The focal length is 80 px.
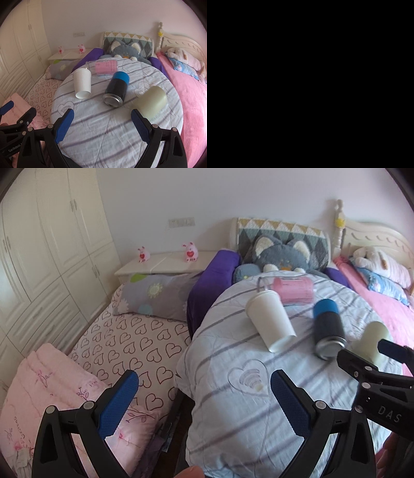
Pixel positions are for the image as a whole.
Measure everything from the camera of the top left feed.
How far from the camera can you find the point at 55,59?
119.0 centimetres

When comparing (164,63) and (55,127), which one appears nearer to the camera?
(55,127)

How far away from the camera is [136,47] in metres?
0.791

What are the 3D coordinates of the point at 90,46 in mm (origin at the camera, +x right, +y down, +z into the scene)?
(-198, -737, 1263)

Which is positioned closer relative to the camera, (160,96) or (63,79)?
(160,96)

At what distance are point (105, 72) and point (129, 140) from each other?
0.859 feet

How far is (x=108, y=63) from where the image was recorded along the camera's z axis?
1.022ft

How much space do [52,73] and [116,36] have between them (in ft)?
3.508

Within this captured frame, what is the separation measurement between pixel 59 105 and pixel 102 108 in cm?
15.6

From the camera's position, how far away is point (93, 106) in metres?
0.248

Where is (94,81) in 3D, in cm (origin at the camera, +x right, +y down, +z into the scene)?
(-3.2, -2.9, 32.9)

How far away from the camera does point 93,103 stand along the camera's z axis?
258 mm

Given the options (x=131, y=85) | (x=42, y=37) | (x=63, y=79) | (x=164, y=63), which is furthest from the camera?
(x=42, y=37)

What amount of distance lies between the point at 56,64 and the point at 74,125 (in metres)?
1.150

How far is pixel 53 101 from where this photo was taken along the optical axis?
274 mm

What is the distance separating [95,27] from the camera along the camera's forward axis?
976mm

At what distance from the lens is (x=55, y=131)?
2.50 inches
